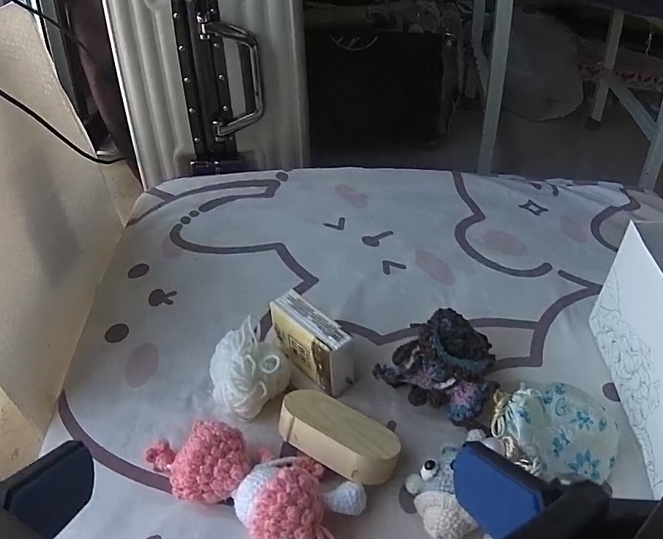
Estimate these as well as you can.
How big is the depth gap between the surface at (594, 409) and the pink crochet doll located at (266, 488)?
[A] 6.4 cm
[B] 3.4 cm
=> A
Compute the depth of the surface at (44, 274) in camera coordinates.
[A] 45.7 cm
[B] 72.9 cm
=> A
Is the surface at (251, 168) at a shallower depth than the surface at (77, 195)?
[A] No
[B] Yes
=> A
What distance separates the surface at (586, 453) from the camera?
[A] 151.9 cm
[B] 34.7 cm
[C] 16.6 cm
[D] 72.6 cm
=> B
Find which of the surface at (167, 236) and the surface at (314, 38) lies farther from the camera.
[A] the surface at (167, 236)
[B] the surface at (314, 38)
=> B
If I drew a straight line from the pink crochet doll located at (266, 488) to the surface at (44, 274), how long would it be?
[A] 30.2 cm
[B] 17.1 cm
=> A
